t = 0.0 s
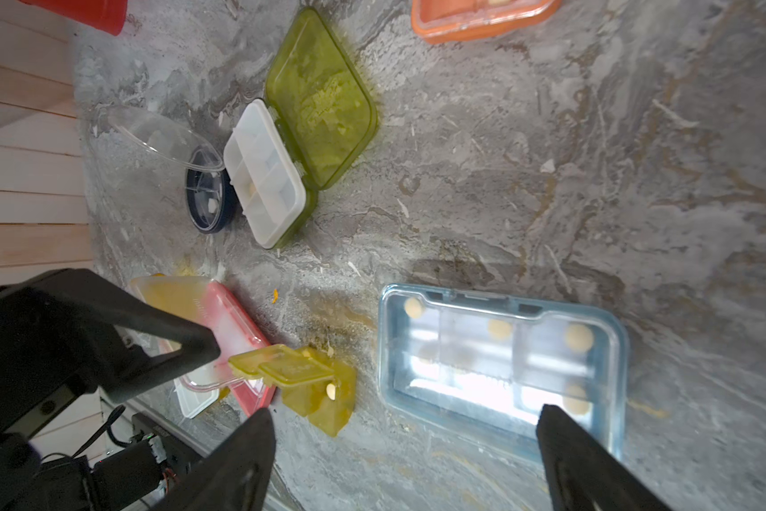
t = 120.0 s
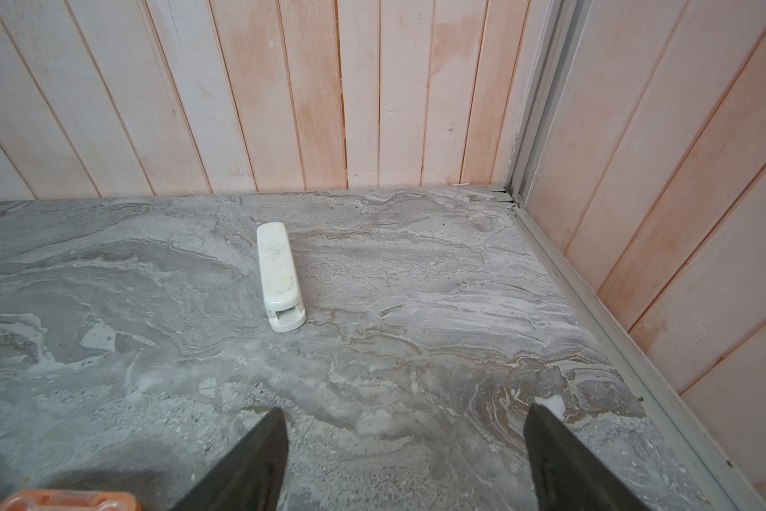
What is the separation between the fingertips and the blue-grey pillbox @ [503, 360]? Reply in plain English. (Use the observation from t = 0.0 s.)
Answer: 7.2 cm from the fingertips.
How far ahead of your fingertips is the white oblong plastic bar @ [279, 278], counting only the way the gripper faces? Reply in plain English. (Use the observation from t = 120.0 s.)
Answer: Approx. 15.8 cm.
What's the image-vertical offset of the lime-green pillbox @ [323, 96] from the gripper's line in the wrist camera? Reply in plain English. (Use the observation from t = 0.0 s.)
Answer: Estimate: 8.6 cm up.
